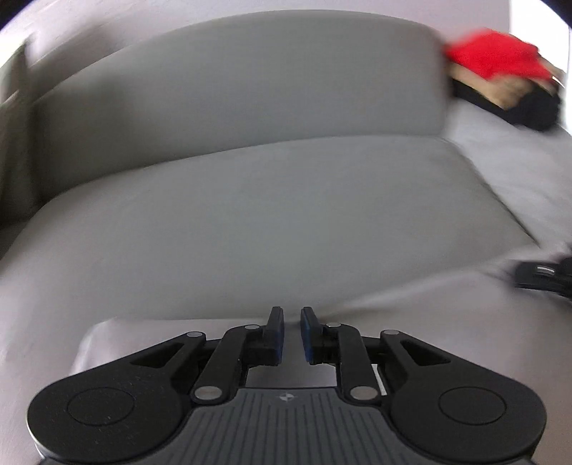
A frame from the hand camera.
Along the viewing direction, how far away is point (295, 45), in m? Its depth is about 0.377 metres.
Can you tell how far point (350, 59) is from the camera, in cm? 38.8 centimetres, roughly.
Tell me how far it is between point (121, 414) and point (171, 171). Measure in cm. About 40.1 centimetres.
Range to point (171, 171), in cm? Roughly 38.3 centimetres.
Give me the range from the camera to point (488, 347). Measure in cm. Close to 13.0 centimetres.
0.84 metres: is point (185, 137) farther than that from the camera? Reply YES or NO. NO
